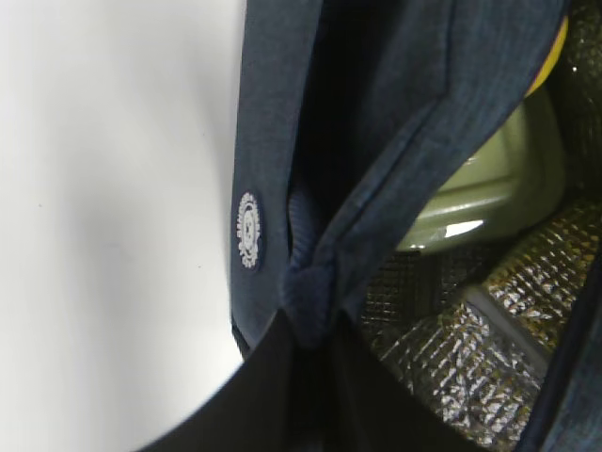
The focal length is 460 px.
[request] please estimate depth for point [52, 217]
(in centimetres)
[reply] Roughly 29.0 centimeters.
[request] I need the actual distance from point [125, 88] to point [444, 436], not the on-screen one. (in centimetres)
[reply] Roughly 28.6 centimeters.
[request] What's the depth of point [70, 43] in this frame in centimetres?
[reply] Roughly 29.6 centimeters.
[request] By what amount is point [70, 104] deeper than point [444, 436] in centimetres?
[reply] Roughly 22.8 centimeters.
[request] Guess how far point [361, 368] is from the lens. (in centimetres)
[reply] Roughly 8.6 centimeters.
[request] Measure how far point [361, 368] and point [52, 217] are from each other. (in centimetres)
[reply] Roughly 26.4 centimeters.
